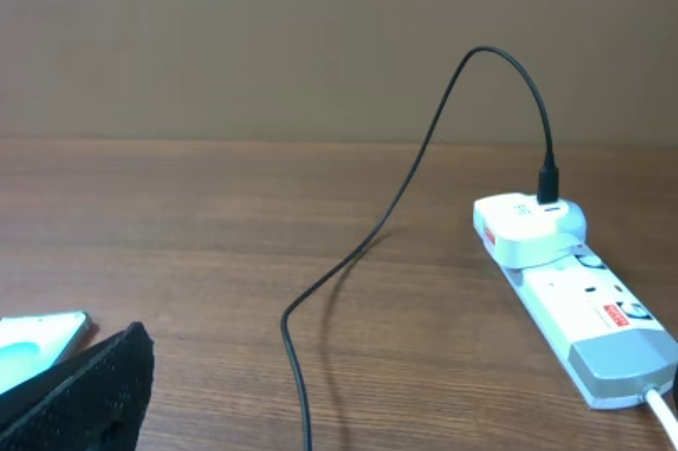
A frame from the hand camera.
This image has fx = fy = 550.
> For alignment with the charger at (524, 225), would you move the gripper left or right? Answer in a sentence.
Pretty sure it's right.
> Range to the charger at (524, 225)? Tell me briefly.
371 mm, roughly.
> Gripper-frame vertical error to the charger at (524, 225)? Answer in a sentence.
Go 124 mm down.
